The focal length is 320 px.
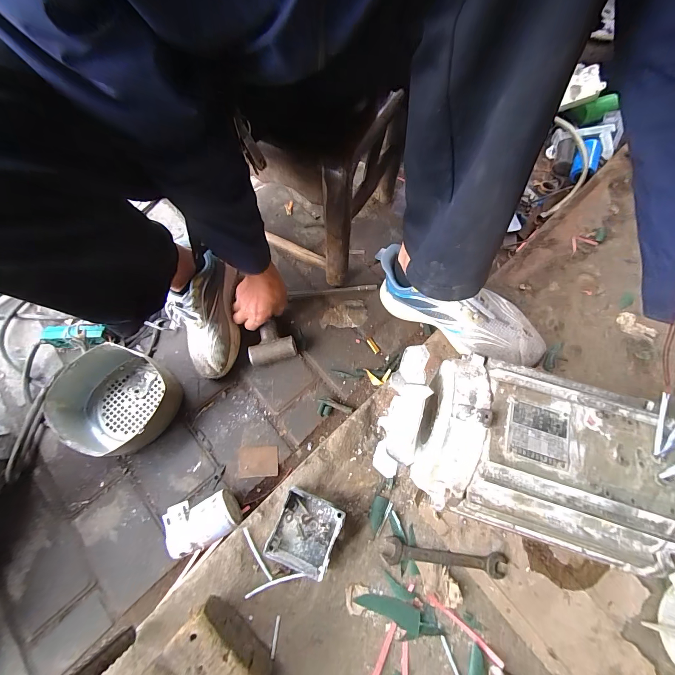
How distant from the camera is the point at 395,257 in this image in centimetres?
51.1

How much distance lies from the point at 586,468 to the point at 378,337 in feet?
1.45

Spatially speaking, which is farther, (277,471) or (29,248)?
(277,471)

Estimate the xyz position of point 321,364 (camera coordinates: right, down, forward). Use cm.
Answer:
(-3.2, 5.5, 66.2)

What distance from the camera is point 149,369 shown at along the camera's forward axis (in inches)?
25.34

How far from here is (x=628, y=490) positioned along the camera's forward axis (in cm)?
25.9

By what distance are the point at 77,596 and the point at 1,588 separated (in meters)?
0.14

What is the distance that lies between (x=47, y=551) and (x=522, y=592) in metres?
0.75

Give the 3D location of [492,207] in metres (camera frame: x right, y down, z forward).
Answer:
(0.130, -0.110, 0.267)

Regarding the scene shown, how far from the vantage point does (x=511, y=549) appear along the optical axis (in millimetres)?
386

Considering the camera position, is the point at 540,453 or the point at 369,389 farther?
the point at 369,389

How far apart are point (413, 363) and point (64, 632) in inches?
28.00

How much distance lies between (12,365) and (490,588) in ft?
3.06

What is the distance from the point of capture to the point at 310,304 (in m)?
0.71

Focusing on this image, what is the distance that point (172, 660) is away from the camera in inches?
11.70

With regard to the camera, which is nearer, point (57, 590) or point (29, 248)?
point (29, 248)

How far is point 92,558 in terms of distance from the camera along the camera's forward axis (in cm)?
55.0

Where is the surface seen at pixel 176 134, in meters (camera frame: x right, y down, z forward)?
(-0.133, -0.167, 0.262)

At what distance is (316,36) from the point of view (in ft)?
0.70

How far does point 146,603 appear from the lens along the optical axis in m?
0.52

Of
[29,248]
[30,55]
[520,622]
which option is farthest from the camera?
[520,622]

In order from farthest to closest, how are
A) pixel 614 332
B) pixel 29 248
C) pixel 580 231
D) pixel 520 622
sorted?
pixel 580 231, pixel 614 332, pixel 520 622, pixel 29 248

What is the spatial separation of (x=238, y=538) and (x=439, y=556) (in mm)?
246
